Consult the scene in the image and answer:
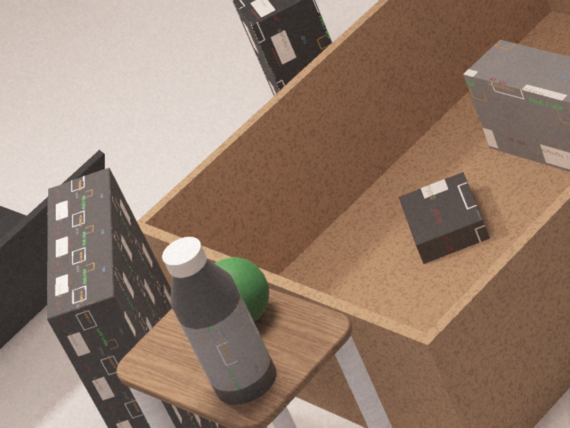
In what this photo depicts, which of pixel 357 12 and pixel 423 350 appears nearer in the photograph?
pixel 423 350

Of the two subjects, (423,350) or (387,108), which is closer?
(423,350)

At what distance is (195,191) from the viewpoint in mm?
2083

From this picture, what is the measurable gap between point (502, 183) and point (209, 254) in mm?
366

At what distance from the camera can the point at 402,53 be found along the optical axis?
7.337 ft

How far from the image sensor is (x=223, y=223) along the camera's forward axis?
6.952 ft

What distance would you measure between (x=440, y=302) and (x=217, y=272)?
0.540m

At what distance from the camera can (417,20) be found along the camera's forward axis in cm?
224.0

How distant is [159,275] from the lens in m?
1.951

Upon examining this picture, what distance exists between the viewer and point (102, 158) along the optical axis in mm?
2174

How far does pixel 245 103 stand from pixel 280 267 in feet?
1.092

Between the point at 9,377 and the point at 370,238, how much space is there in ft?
1.332

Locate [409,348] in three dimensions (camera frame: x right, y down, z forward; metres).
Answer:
(0.106, 0.114, 1.799)

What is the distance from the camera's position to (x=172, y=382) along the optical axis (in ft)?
5.476

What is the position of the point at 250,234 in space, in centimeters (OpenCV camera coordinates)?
(-3.5, 2.1, 214.9)

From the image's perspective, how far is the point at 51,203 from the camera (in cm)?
188.2

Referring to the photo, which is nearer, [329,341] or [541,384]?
[329,341]
